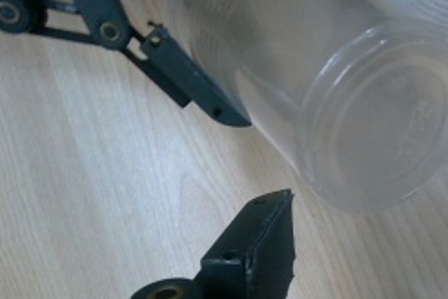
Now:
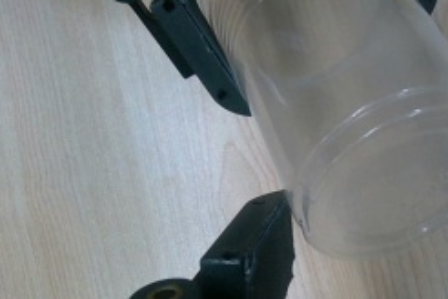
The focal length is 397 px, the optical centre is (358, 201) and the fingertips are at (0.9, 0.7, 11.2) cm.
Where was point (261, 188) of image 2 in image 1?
[221, 215]
